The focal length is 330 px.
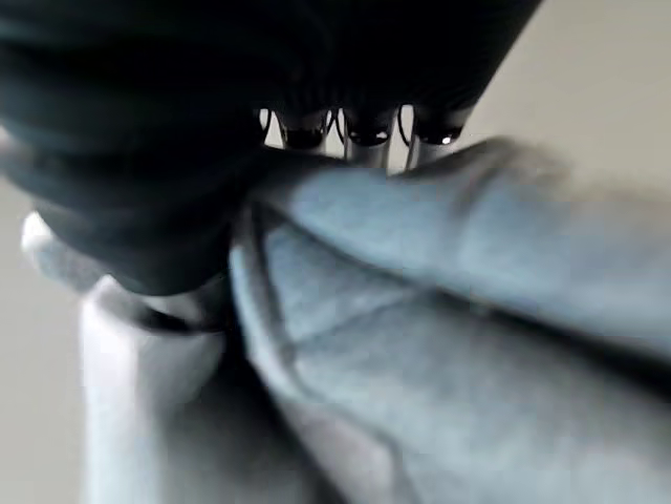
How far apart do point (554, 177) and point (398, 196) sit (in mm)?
28

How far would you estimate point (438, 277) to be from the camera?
6.0cm

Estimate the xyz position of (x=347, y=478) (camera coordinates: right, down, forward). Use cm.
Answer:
(0.6, 4.5, 7.1)

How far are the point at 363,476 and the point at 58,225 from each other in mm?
81

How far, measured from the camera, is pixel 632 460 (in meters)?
0.044

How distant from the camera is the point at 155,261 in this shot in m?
0.077

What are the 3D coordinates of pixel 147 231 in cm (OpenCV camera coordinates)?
(-3.6, -0.8, 7.0)

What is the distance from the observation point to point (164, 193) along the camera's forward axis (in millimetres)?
64

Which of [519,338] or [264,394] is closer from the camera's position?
[519,338]

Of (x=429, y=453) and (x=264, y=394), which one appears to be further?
(x=264, y=394)

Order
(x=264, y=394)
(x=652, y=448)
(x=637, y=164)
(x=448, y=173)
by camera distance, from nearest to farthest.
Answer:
(x=652, y=448) < (x=448, y=173) < (x=264, y=394) < (x=637, y=164)

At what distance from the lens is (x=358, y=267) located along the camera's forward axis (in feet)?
0.231

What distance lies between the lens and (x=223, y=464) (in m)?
0.079

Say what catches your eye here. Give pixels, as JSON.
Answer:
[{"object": "grey cloth", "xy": [451, 347]}]

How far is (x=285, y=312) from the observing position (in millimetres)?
71

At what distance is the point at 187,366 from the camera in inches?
3.31

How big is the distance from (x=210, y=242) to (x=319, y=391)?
0.043 m

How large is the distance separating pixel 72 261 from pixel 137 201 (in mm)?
50
